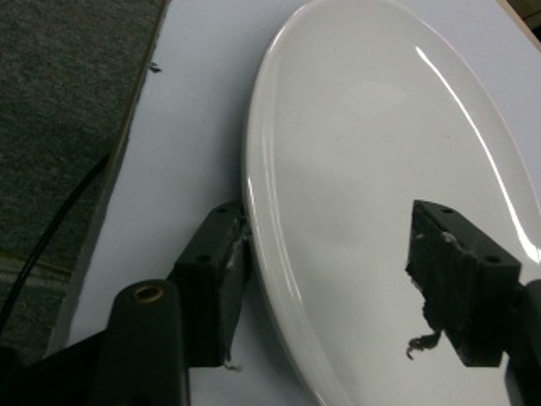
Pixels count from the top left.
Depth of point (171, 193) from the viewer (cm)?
9.8 cm
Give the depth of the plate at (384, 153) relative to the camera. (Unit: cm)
16.1 cm
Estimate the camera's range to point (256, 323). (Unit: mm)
103 mm
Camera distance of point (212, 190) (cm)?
10.5 cm
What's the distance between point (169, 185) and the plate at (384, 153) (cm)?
10.1 cm
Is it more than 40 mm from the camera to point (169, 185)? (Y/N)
Y
